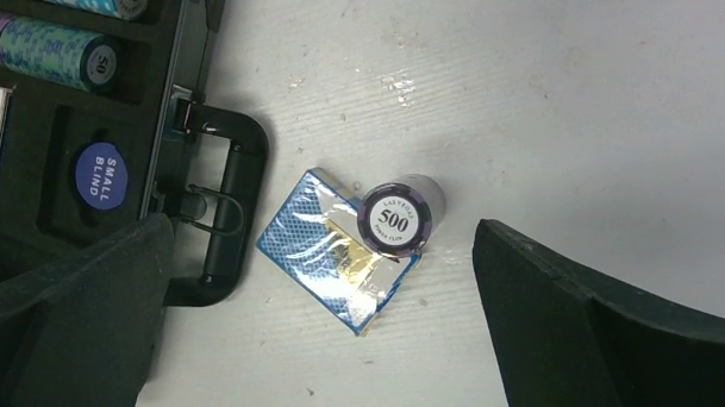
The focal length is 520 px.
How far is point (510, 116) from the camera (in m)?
0.32
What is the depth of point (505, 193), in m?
0.32
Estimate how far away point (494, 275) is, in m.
0.13
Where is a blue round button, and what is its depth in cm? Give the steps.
Location: (102, 174)
Edges: (101, 143), (101, 210)
Span in the image = 210 − 143 = 67 px
Physical span ≈ 4.7 cm
Distance from the camera = focal length × physical span / span in the image = 520 × 4.7 / 67 = 36.5 cm
